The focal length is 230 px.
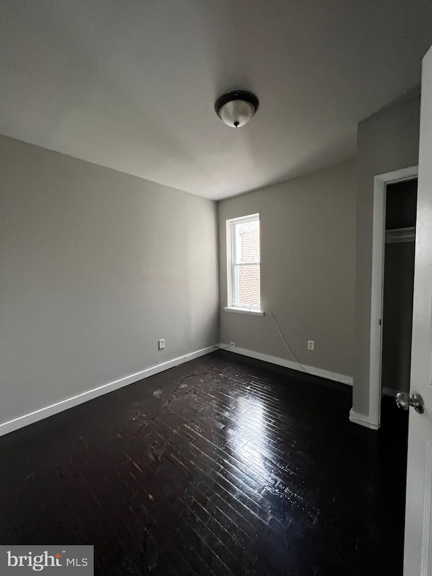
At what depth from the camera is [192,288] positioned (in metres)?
3.51

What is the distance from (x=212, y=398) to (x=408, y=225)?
2.53 m

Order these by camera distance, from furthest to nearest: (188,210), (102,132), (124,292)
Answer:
(188,210), (124,292), (102,132)

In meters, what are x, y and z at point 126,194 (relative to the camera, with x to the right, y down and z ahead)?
(-1.05, -1.09, 2.67)

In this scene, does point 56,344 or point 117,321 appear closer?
point 56,344

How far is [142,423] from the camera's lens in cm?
204

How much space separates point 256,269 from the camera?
3.48 metres

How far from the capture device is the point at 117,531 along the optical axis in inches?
46.0

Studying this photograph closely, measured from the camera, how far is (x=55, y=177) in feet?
7.06

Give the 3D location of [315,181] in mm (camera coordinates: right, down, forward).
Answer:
(1195, -1272, 2740)

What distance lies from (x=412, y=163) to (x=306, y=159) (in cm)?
103

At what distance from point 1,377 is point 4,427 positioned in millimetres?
434

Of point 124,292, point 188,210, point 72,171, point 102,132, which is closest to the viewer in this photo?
point 102,132

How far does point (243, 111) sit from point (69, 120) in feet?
4.30

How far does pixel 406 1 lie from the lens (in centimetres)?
100

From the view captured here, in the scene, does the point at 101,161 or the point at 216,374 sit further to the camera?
the point at 216,374

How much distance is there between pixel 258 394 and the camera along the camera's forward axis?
2.45 metres

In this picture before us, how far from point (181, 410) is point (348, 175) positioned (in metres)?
3.01

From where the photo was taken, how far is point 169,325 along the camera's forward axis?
3203 mm

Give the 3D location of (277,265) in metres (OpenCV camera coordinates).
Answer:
(0.85, -0.31, 3.15)

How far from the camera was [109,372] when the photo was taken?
259 centimetres

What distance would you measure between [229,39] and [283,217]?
6.86ft
